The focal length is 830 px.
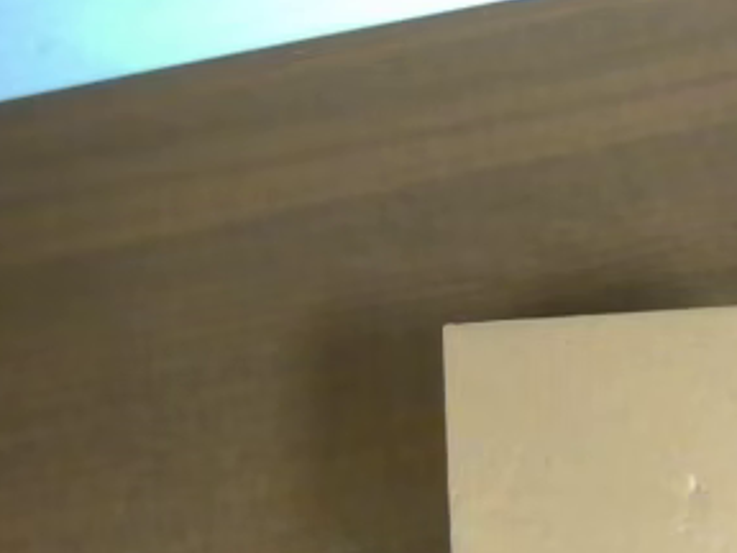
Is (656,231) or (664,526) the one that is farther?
(656,231)

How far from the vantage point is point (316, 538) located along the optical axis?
0.453 m

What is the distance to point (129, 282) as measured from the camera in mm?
559

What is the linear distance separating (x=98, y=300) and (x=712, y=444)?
391 millimetres

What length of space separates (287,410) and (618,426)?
0.695 ft

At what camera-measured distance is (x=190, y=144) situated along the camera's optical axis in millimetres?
611

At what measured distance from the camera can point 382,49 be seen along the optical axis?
62.7 cm

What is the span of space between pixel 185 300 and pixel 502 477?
271 millimetres

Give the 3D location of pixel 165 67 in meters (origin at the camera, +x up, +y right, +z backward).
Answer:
(0.157, -0.152, -0.654)

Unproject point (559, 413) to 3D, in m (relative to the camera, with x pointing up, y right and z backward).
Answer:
(-0.061, 0.085, -0.359)

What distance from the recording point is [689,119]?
0.552 metres

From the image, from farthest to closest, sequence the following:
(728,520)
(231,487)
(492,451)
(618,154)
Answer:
(618,154) > (231,487) > (492,451) > (728,520)

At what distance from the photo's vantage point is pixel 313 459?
47.6 centimetres

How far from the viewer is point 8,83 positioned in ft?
2.132

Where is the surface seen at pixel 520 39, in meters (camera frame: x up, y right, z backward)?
(0.173, 0.113, -0.611)

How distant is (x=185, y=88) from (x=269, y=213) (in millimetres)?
139

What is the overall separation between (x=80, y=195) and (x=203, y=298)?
0.431ft

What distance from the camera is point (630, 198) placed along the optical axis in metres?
0.528

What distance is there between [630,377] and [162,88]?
43.1 centimetres

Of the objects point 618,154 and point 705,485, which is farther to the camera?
point 618,154

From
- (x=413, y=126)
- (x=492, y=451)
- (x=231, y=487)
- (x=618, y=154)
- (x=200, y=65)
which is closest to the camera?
(x=492, y=451)

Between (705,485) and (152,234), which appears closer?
(705,485)

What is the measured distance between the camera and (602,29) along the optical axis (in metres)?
0.604
